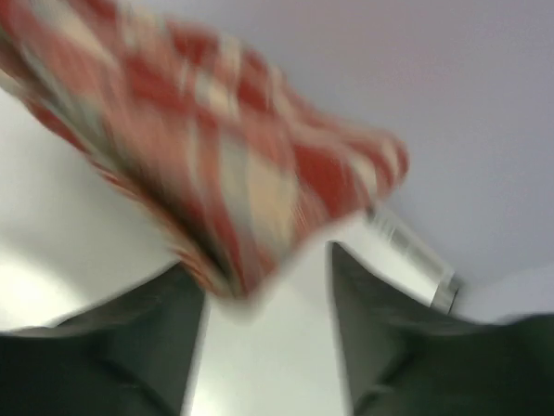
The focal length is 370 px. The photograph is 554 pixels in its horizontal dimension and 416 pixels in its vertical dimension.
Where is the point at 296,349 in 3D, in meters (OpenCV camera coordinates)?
(0.026, 0.188, 0.486)

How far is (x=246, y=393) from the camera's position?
441 millimetres

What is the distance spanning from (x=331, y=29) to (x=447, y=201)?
298 mm

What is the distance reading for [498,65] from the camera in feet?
1.25

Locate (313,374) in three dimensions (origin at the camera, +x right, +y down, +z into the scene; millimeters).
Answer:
(48, 218, 480)

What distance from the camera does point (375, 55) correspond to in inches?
17.90

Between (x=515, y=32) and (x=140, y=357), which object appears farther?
(x=515, y=32)

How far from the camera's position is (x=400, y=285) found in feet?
1.95

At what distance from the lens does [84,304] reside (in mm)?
420

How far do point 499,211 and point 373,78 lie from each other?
0.828 ft

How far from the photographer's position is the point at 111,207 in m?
0.48

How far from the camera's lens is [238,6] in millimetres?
521

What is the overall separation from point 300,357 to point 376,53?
401 mm

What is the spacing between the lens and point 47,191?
46.1cm

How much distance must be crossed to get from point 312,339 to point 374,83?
13.97 inches

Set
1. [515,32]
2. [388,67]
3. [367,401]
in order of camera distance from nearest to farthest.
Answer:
[367,401] < [515,32] < [388,67]

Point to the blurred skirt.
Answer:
(215, 165)

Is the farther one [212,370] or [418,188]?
[418,188]
